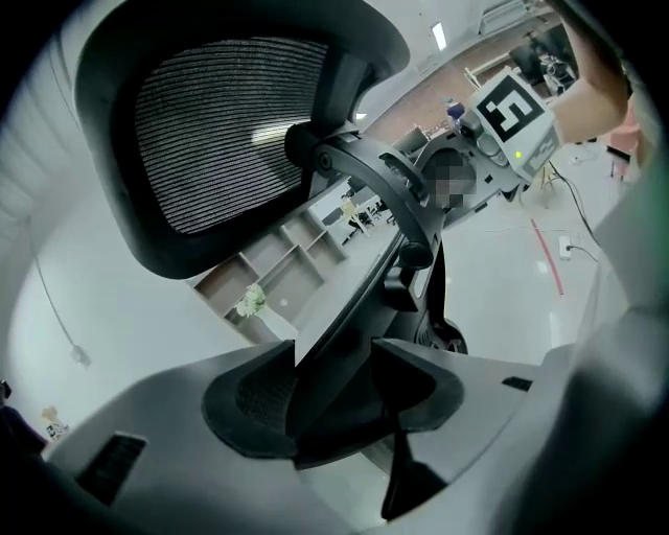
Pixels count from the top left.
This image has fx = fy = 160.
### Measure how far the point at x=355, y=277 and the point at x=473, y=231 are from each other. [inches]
roughly 61.8 in

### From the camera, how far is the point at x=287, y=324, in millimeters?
roughly 774 mm

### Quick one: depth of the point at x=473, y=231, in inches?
roughly 55.1 in

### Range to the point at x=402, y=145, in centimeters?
roughly 192.6 cm

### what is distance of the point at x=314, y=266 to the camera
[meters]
roughly 1.068 m

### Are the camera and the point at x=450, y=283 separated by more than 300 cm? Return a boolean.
false

